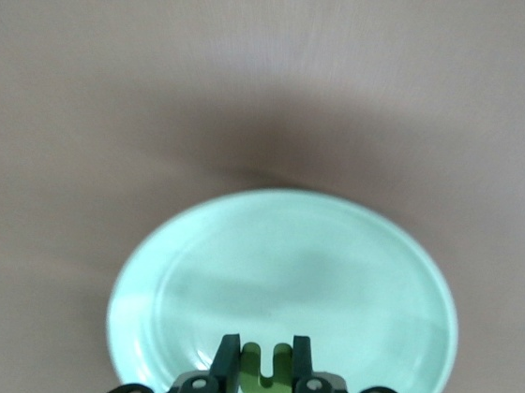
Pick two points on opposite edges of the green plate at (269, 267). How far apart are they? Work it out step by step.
Actual size ≈ 18.1 cm
Edge pixels: (115, 286), (453, 305)
Size in pixels = sqrt((453 - 115)^2 + (305 - 286)^2) = 339 px
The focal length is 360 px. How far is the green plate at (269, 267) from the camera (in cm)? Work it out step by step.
Depth = focal length * actual size / size in pixels = 360 * 18.1 / 339 = 19.2 cm
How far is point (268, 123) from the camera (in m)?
0.186
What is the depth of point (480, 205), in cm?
19.9
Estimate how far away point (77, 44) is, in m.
0.174
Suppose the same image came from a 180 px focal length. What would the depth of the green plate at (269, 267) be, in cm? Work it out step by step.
Depth = focal length * actual size / size in pixels = 180 * 18.1 / 339 = 9.6 cm
